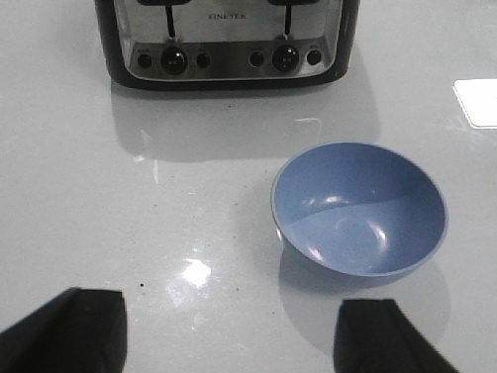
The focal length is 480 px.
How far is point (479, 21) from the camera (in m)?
0.63
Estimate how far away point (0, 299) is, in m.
0.39
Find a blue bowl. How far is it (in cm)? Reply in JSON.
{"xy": [357, 208], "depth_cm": 43.1}
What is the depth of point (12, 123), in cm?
51.0
